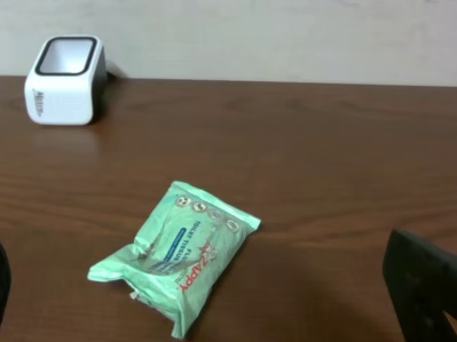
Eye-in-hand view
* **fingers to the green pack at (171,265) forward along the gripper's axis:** 12 centimetres
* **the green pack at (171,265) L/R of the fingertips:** left
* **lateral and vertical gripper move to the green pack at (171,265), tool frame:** 1 centimetre left, then 12 centimetres down
